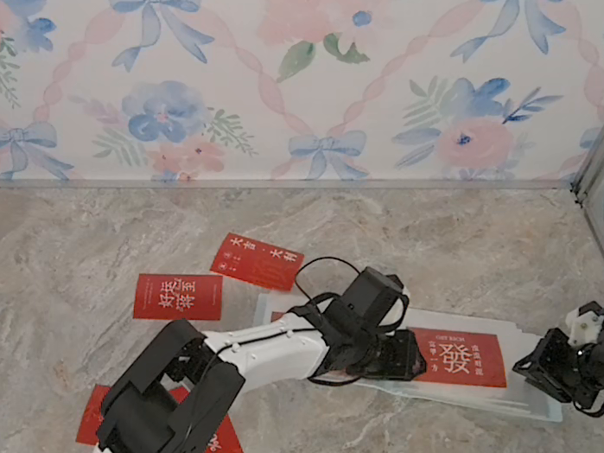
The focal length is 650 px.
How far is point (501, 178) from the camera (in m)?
1.269
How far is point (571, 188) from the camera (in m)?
1.255
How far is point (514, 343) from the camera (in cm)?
100.3
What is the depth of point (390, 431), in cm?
92.8
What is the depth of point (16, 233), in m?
1.159
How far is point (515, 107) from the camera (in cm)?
113.6
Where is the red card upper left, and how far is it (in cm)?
(155, 293), 106.5 cm
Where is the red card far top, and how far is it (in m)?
(257, 261), 1.114 m
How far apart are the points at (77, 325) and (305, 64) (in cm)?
56.9
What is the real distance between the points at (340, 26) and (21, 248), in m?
0.658
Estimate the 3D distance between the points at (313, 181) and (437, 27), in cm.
37.1
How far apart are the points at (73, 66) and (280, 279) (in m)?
0.495
